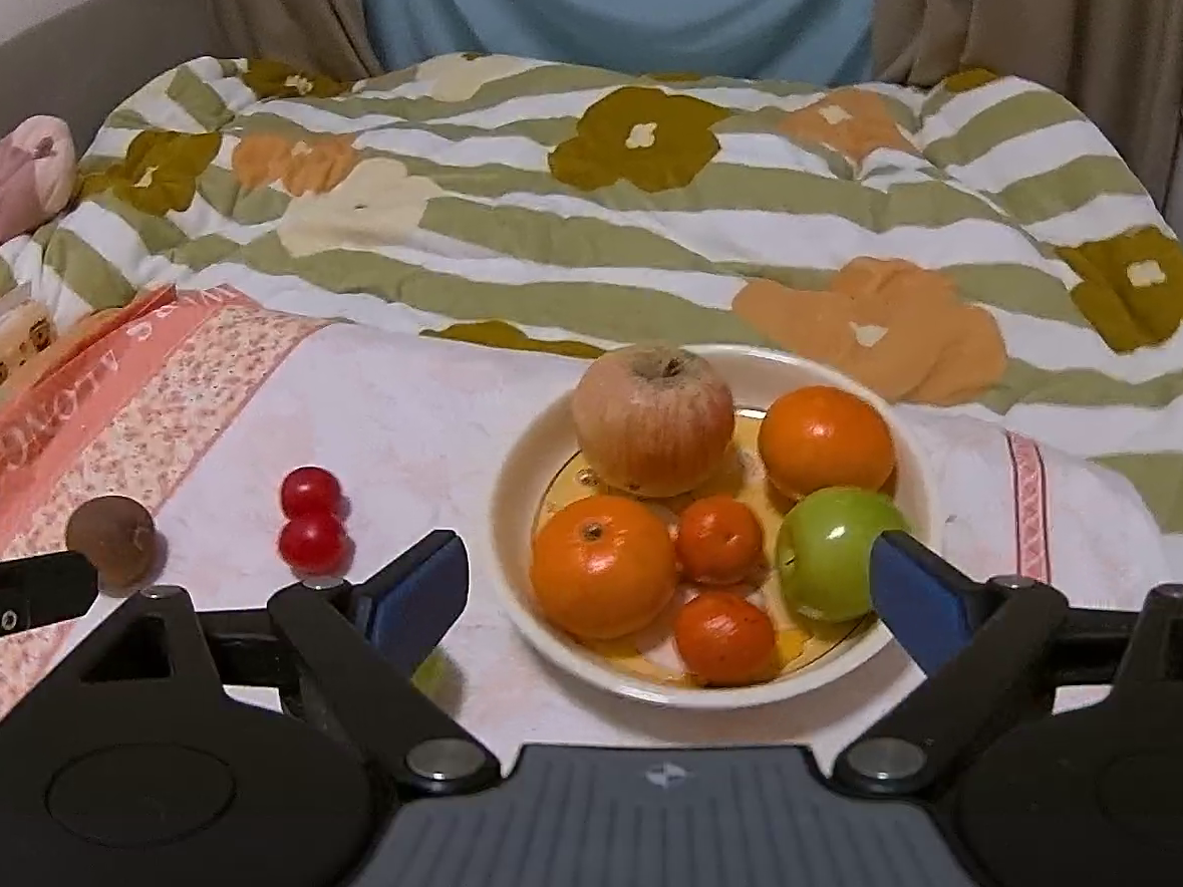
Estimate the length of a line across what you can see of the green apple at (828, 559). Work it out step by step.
Real span ~ 5.3 cm
Edge pixels: (803, 615), (861, 490)
Span in the image = sqrt((861 - 803)**2 + (615 - 490)**2) = 138 px
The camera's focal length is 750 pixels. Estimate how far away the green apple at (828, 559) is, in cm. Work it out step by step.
Depth = focal length * real span / span in the image = 750 * 5.3 / 138 = 28.8 cm
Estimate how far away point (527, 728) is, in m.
0.264
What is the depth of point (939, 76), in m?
1.151
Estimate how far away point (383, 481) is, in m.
0.368
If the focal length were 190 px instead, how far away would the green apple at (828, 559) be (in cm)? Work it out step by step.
Depth = focal length * real span / span in the image = 190 * 5.3 / 138 = 7.3 cm
